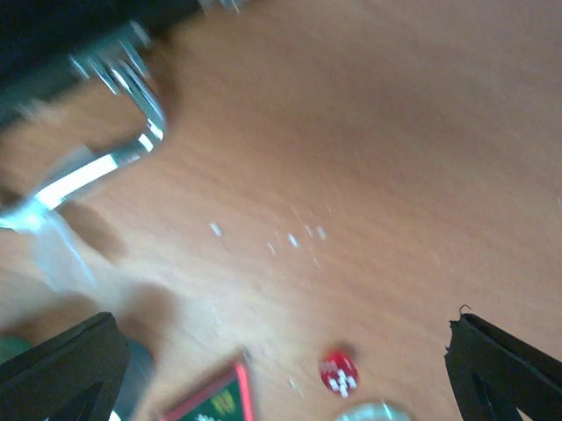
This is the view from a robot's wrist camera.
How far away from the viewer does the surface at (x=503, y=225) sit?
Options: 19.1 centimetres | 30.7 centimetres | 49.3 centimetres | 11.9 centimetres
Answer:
19.1 centimetres
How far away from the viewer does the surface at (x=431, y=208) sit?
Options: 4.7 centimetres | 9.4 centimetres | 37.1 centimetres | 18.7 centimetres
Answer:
18.7 centimetres
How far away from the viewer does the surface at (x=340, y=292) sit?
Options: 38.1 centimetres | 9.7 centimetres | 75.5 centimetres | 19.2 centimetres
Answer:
19.2 centimetres
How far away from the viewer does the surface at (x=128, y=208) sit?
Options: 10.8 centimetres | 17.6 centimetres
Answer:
17.6 centimetres
